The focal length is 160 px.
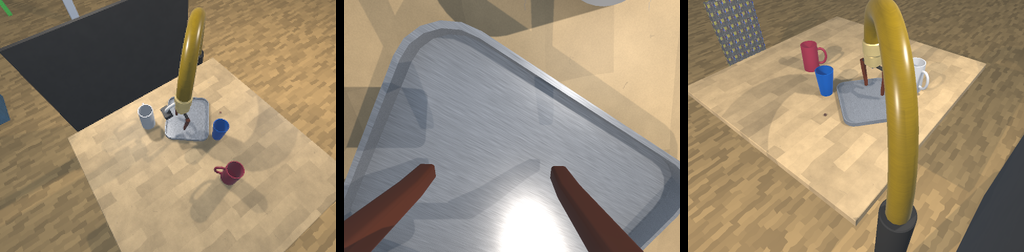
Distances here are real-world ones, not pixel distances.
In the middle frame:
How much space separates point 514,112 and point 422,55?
0.229ft

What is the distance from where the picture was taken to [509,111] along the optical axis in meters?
0.12

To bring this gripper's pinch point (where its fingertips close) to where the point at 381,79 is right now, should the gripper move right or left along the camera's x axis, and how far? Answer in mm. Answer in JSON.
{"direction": "left", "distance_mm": 76}

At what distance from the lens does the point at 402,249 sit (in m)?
0.15

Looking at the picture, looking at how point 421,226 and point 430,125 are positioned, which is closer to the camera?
point 430,125

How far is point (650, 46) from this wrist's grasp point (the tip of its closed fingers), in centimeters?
13.6

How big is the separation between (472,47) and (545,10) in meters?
0.05

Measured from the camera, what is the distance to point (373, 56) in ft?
0.35

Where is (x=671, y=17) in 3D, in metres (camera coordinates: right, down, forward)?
(0.104, -0.072, 0.106)

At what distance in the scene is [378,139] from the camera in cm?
11.6

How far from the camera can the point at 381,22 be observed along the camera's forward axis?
10.0 cm

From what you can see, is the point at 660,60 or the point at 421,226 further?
the point at 421,226

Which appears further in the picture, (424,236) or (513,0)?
(424,236)

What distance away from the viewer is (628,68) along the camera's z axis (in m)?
0.11

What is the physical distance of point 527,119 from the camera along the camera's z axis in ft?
0.39

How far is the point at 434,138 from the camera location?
0.12 metres

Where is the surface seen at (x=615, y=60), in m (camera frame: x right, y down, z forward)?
(0.072, -0.045, 0.112)

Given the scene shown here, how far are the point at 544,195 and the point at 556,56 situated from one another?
0.11m

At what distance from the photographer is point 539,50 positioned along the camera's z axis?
108 mm

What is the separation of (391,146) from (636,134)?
0.17 meters

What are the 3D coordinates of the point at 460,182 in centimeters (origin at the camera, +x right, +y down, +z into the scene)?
(-4.1, 4.6, 13.0)

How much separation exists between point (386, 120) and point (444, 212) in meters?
0.09

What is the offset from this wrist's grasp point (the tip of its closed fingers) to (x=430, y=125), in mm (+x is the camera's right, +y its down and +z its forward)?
(-46, -30, 10)

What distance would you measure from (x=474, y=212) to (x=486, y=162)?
4.8 cm

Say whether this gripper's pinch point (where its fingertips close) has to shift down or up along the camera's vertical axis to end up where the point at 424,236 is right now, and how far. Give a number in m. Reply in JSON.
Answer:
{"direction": "down", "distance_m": 0.067}
